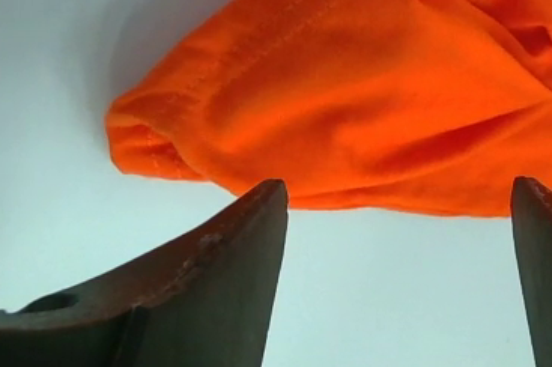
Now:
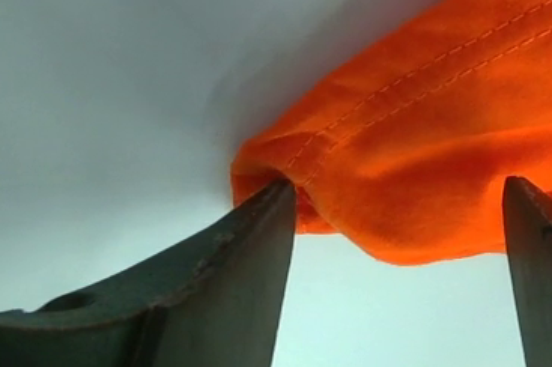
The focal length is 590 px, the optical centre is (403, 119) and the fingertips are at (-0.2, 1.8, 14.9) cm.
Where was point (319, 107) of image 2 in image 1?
[177, 68]
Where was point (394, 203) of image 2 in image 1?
[253, 151]
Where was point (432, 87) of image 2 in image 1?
[274, 43]
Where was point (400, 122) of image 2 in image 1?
[252, 78]
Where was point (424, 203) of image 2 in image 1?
[280, 150]
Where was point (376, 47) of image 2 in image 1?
[222, 11]
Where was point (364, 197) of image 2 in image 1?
[227, 147]
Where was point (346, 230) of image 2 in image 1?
[215, 178]
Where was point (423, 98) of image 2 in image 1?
[268, 54]
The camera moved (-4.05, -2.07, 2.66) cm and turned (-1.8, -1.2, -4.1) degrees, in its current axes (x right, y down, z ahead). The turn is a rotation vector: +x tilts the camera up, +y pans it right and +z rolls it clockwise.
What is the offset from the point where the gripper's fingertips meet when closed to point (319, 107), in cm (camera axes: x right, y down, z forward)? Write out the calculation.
Same point in image 1: (177, 68)
Lens distortion: small
With the camera's turn undone = (177, 68) rotated by (1.8, 1.2, 4.1) degrees = (195, 34)
Disparity in x = 195 − 319 = -124 px
Pixels from centre = 195 − 403 = -208 px
Depth = (focal length × move right − pixels from centre × move ahead) / disparity = (590 × (-4.05) − (-208) × 2.66) / (-124) = (-2389.5 − (-553.28)) / (-124) = -1836.22 / (-124) = 14.8 cm
Right of the camera = (x − centre x) × depth / focal length = (319 − 403) × 14.8 / 590 = -2.1 cm
Down from the camera = (y − centre y) × depth / focal length = (107 − 119) × 14.8 / 590 = -0.3 cm
Offset = (right, down, depth) − fingertips = (-2.1, -0.3, 14.8) − (-0.2, 1.8, 14.9) = (-1.9, -2.1, -0.1) cm
If I closed now, would that point be between the fingertips? no
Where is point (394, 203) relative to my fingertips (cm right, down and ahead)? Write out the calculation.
Same point in image 1: (253, 151)
Lens distortion: small
With the camera's turn undone = (253, 151) rotated by (1.8, 1.2, 4.1) degrees = (265, 122)
Disparity in x = 265 − 394 = -129 px
Pixels from centre = 265 − 403 = -138 px
Depth = (focal length × move right − pixels from centre × move ahead) / disparity = (590 × (-4.05) − (-138) × 2.66) / (-129) = (-2389.5 − (-367.08)) / (-129) = -2022.42 / (-129) = 15.7 cm
Right of the camera = (x − centre x) × depth / focal length = (394 − 403) × 15.7 / 590 = -0.2 cm
Down from the camera = (y − centre y) × depth / focal length = (203 − 119) × 15.7 / 590 = 2.2 cm
Offset = (right, down, depth) − fingertips = (-0.2, 2.2, 15.7) − (-0.2, 1.8, 14.9) = (0.0, 0.4, 0.8) cm
If I closed now, would that point be between the fingertips? yes
